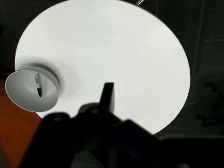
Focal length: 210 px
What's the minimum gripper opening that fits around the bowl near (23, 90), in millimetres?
186

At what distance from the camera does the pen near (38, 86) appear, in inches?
28.9

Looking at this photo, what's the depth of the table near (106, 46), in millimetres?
654

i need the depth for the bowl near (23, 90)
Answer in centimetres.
74.2

